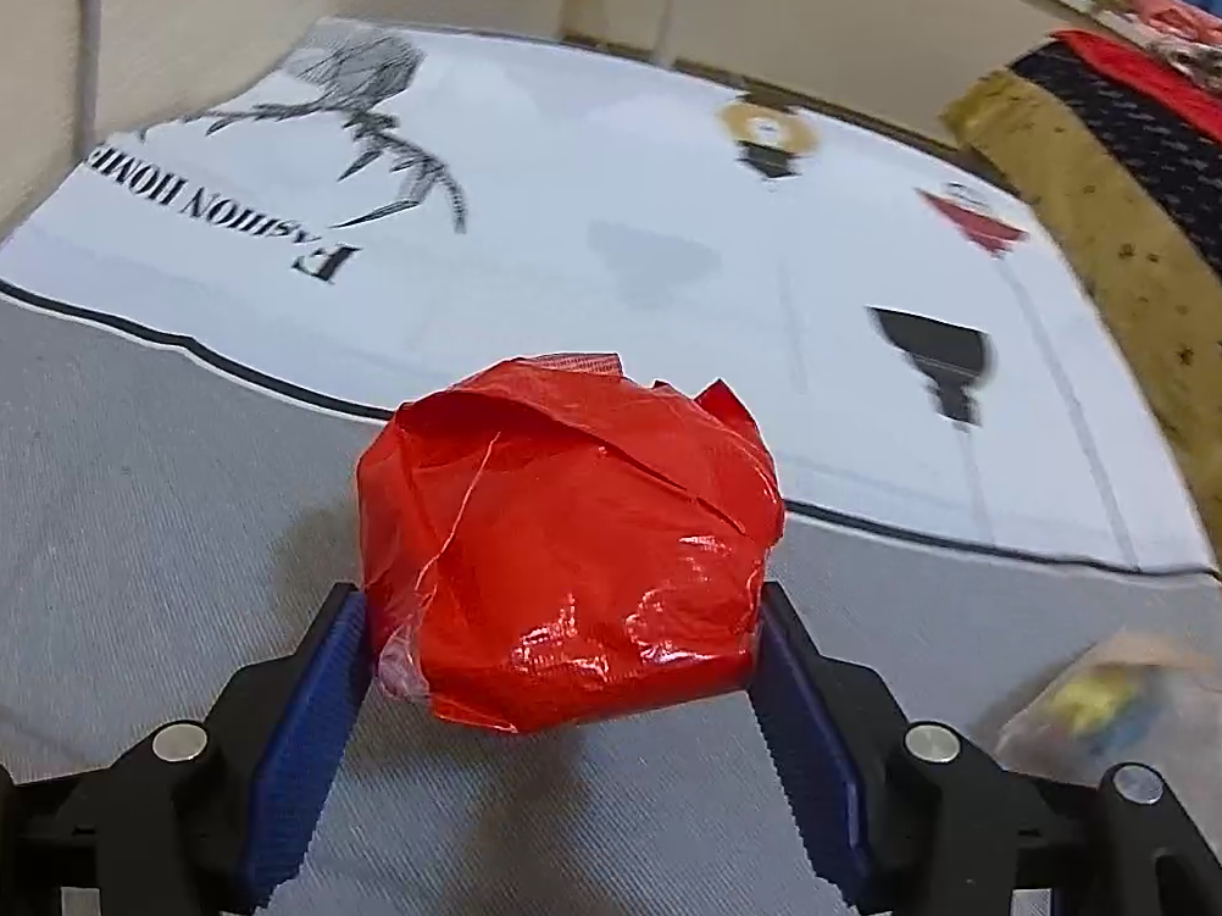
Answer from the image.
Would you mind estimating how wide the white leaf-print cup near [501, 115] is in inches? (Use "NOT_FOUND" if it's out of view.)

NOT_FOUND

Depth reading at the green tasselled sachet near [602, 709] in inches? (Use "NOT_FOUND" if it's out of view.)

NOT_FOUND

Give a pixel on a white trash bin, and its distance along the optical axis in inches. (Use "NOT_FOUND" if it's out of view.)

NOT_FOUND

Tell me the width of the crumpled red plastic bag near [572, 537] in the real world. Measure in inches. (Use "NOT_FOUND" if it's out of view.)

2.9 inches

